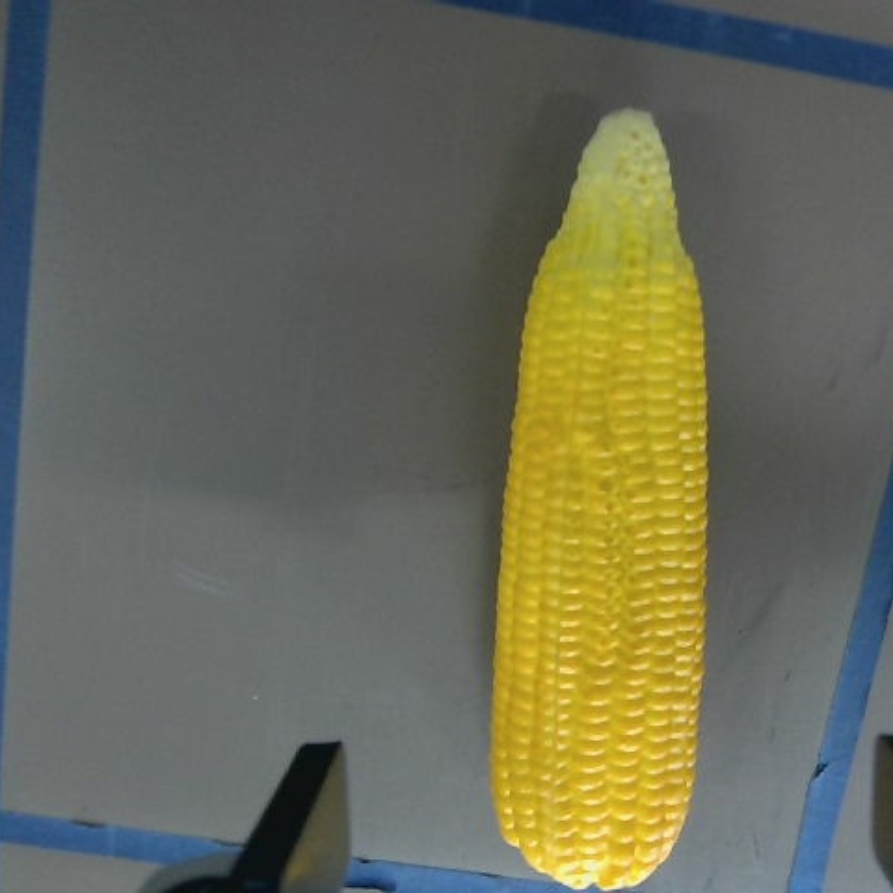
**Question:** What's the remaining forward stroke to the corn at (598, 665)? Answer in a sentence.
**Answer:** It's 3.3 cm.

